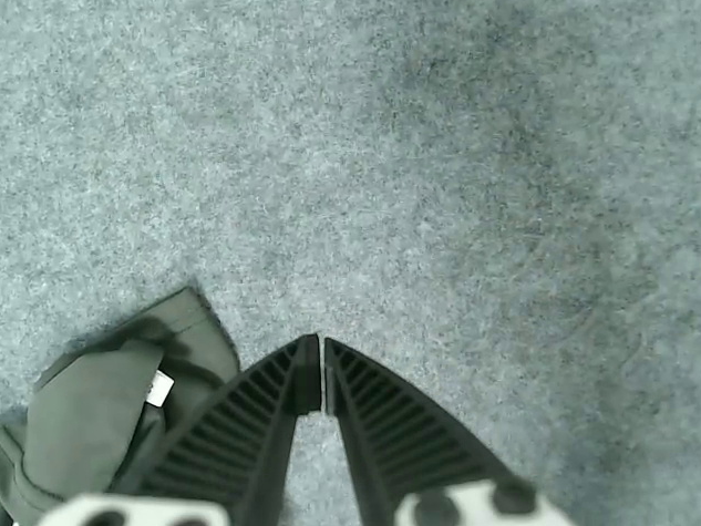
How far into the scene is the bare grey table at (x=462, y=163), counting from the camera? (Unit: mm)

Maybe 236 millimeters.

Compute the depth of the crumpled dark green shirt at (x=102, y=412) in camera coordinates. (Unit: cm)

It's 22.9 centimeters away.

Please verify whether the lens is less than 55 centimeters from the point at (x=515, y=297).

yep

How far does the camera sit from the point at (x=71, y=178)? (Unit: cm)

About 25.4 centimeters from the camera.

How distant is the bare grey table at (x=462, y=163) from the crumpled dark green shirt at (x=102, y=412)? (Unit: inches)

My estimate is 8.0 inches.

